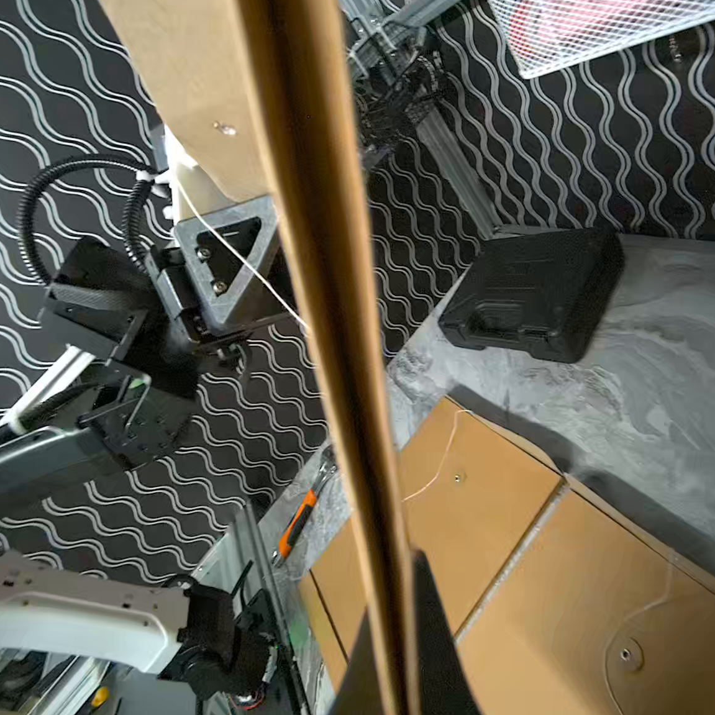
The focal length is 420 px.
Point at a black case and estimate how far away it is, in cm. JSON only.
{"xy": [535, 289], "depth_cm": 58.9}
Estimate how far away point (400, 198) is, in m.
0.82
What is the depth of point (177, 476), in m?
0.73
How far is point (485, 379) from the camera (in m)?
0.64
